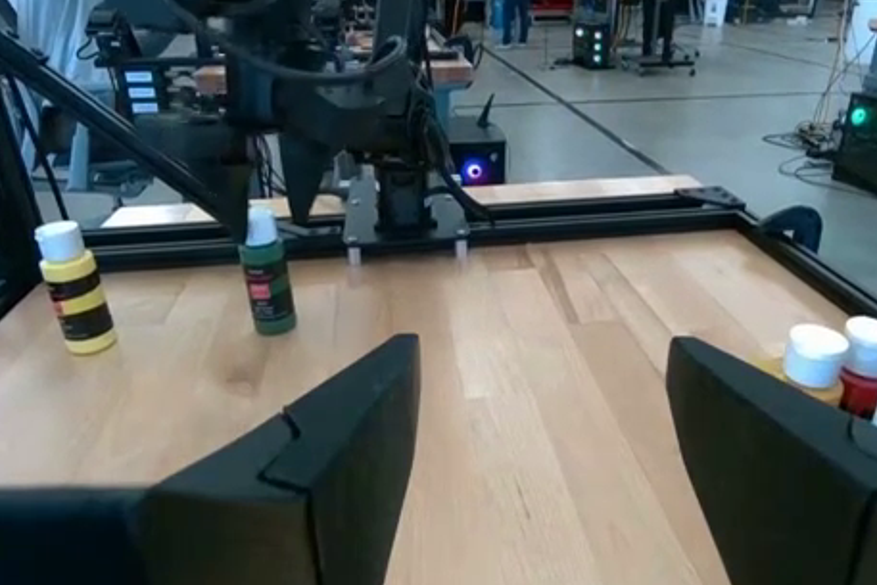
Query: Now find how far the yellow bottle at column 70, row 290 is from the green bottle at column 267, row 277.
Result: 5.5 in
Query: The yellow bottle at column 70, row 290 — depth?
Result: 17.8 in
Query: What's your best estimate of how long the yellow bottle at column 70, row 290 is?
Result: 3.9 in
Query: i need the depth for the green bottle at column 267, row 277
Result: 18.9 in
